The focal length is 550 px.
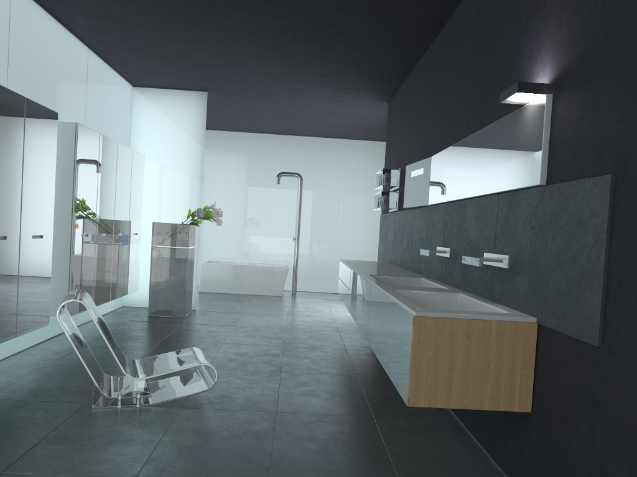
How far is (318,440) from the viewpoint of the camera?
4.00 meters

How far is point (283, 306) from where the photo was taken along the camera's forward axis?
10.7m

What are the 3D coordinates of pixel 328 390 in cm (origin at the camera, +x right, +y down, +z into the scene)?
(10, 134, 526)

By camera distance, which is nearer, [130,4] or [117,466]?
[117,466]

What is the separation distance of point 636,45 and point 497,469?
2.68m

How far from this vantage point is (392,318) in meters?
3.83

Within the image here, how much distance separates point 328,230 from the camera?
1343cm

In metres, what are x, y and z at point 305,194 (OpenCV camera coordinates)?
(-0.31, -1.37, 13.38)

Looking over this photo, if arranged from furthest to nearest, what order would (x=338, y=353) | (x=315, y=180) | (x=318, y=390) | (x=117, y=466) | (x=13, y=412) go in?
(x=315, y=180) → (x=338, y=353) → (x=318, y=390) → (x=13, y=412) → (x=117, y=466)

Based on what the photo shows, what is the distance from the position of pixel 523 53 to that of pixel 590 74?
3.24 feet

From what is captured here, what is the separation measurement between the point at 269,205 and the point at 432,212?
7894 millimetres

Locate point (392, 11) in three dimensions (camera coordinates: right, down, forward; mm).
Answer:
(755, -2431, 5601)

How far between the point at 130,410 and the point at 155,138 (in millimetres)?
6117

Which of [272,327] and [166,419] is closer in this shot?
[166,419]

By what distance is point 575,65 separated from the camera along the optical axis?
2975 mm

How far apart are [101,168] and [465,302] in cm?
500

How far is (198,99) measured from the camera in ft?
30.9

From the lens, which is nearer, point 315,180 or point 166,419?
point 166,419

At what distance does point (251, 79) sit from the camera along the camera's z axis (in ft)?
28.0

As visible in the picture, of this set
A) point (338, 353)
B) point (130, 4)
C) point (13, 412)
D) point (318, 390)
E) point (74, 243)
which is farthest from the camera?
point (338, 353)

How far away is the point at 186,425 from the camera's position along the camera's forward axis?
13.5ft

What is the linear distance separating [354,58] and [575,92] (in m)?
4.62

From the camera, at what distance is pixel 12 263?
4967mm
